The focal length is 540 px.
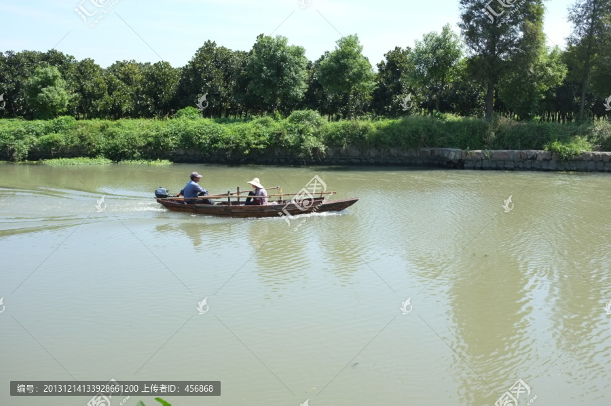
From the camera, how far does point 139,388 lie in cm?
567

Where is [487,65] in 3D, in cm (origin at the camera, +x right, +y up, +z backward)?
(868, 655, -2564)

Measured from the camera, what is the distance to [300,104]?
3428 cm

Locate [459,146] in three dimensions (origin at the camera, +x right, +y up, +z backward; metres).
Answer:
(7.15, 2.59, -24.92)

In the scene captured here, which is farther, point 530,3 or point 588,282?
point 530,3

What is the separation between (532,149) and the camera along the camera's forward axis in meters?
24.1

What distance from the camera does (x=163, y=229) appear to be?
41.0ft

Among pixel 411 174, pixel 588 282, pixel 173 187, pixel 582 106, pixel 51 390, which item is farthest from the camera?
pixel 582 106

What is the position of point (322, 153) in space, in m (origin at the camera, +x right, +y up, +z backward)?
(0.79, 2.38, -25.70)

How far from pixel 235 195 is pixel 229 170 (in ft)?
32.3

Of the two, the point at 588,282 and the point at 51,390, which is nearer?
the point at 51,390

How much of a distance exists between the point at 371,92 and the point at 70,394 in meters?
29.1

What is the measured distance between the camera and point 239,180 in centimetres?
1992

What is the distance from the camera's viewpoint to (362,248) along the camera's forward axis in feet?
35.6

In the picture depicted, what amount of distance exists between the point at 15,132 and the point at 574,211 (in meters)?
25.4

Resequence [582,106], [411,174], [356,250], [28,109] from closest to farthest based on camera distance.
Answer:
[356,250], [411,174], [582,106], [28,109]

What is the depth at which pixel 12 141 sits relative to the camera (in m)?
26.4

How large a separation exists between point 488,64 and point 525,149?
457 cm

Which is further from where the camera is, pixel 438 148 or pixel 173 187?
pixel 438 148

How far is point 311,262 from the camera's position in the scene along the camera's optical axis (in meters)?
9.97

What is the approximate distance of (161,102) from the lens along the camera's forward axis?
33.7 m

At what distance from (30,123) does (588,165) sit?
27069 millimetres

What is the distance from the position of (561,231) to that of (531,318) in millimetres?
5437
